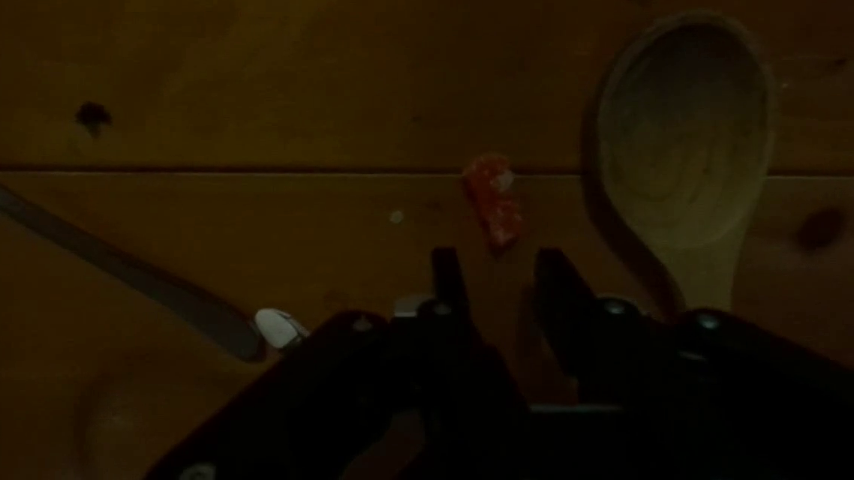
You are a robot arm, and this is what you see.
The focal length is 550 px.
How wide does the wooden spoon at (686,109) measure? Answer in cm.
5.5 centimeters.
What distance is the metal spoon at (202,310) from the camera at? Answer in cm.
18.9 centimeters.
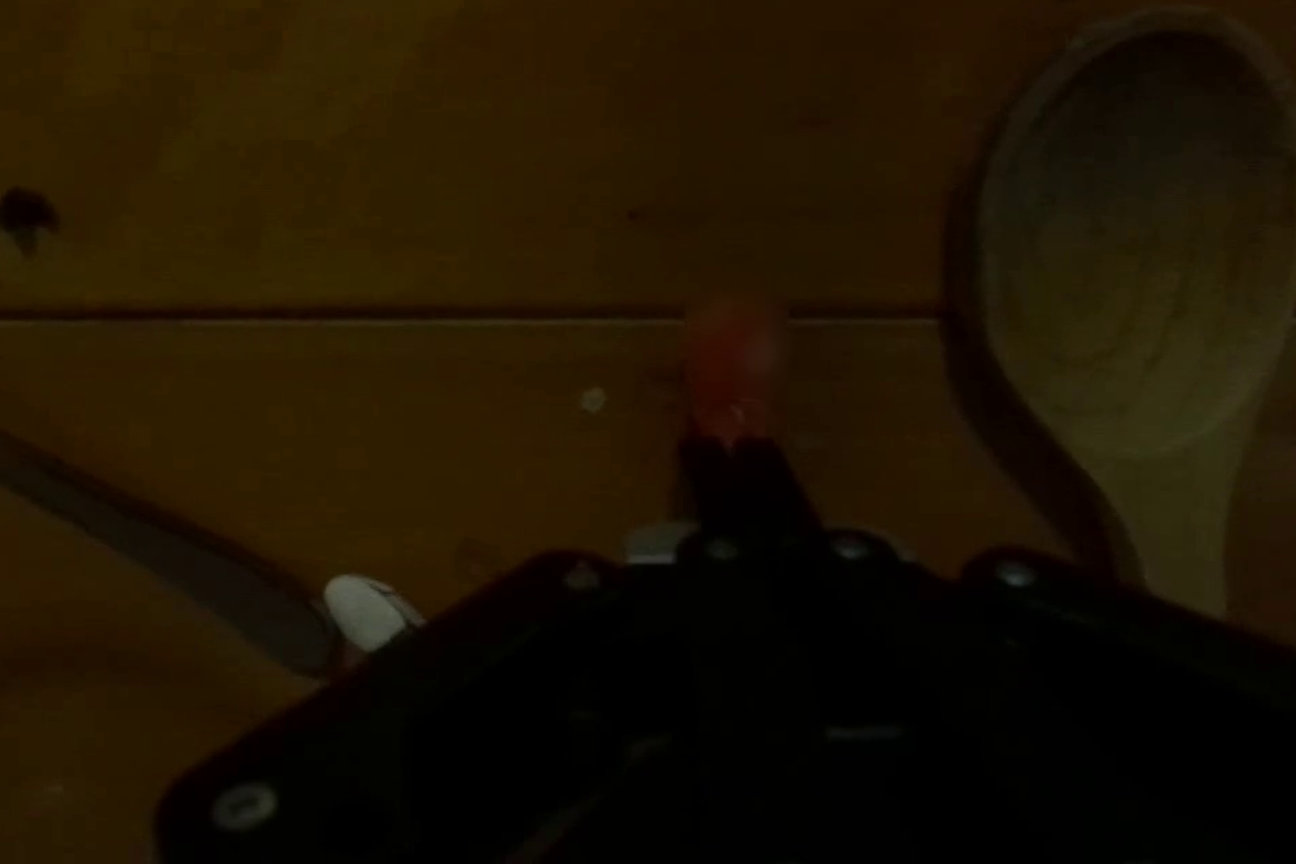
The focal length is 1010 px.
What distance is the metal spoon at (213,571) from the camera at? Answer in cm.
18.2 centimeters.
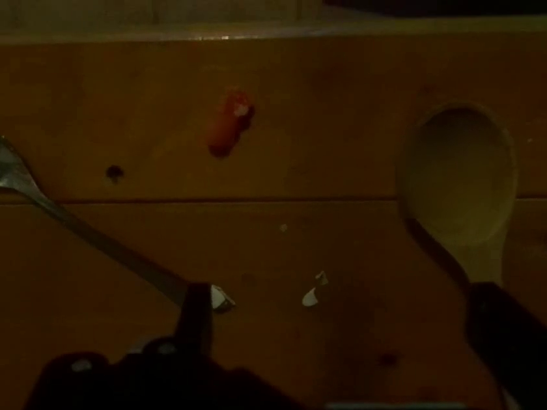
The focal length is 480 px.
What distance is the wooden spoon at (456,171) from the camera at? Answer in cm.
23.8 centimeters.
